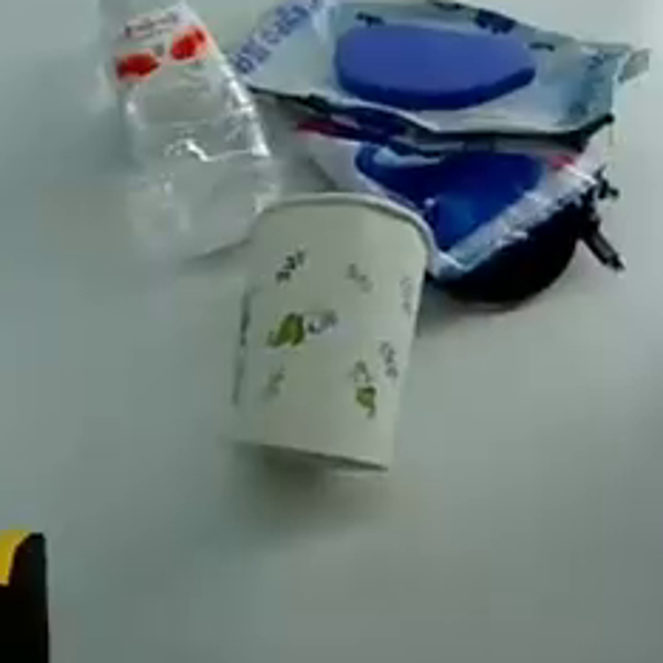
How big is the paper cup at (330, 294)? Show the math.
True span ≈ 8.2 cm
Edges: (303, 452), (348, 195)
Span in pixels = √((348 - 303)² + (452 - 195)²) = 261 px
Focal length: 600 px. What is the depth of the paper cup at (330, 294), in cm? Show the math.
Distance = focal length × true span / span in pixels = 600 × 8.2 / 261 = 18.9 cm
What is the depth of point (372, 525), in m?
0.21
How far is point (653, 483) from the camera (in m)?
0.23
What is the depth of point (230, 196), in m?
0.27
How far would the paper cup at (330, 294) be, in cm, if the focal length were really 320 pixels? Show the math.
Distance = focal length × true span / span in pixels = 320 × 8.2 / 261 = 10.1 cm
